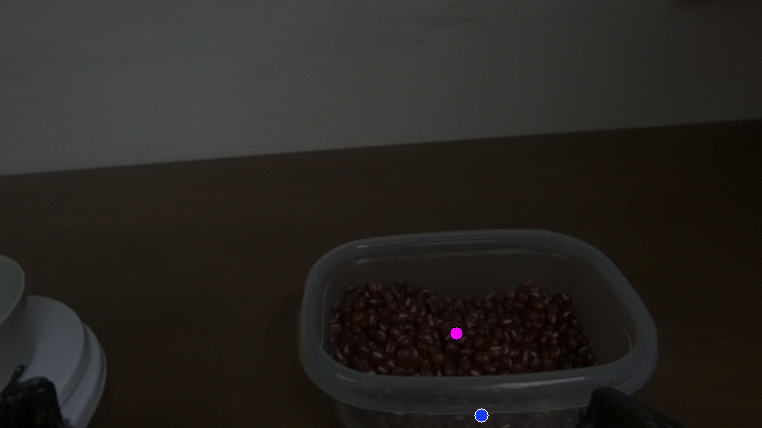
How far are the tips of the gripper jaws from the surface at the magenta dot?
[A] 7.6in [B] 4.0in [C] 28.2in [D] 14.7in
A
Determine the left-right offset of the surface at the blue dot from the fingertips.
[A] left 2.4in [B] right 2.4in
B
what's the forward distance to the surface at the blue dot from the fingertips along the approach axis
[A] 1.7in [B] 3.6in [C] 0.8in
B
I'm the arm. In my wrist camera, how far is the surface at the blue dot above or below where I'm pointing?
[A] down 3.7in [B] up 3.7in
A
